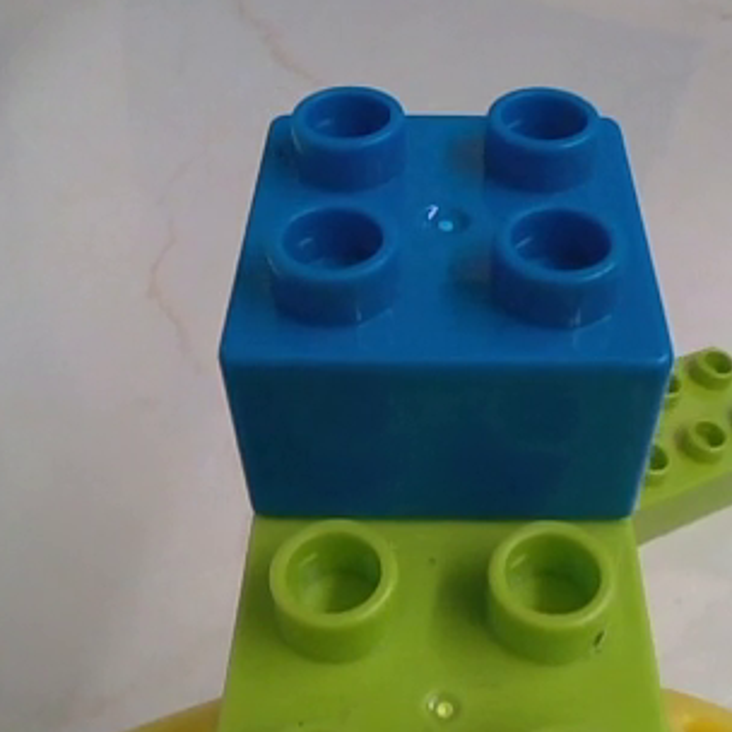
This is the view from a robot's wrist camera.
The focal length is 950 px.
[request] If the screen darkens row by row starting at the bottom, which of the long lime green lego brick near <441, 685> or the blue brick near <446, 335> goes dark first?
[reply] the long lime green lego brick
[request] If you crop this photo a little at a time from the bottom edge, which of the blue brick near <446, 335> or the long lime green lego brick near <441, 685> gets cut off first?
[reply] the long lime green lego brick
